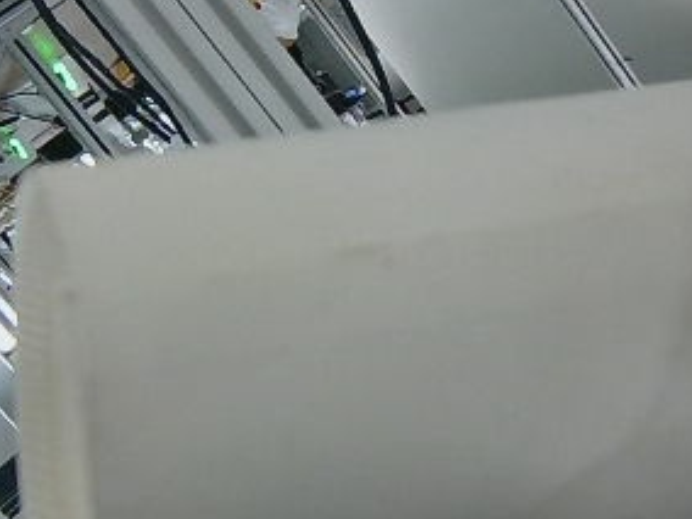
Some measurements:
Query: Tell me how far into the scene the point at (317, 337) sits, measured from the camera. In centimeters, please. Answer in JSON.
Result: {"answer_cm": 9.4}
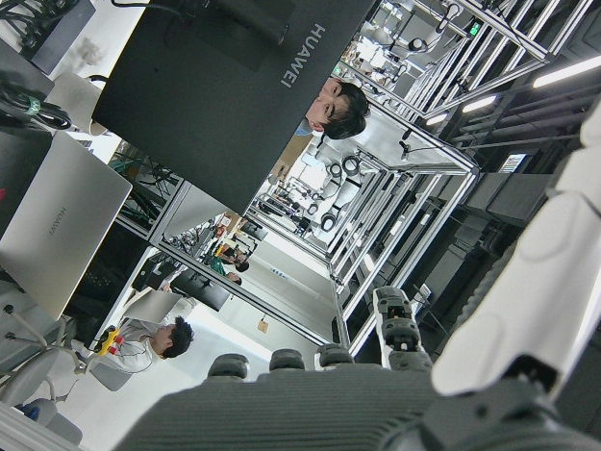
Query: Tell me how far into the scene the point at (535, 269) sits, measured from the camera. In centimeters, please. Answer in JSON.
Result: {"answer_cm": 8.8}
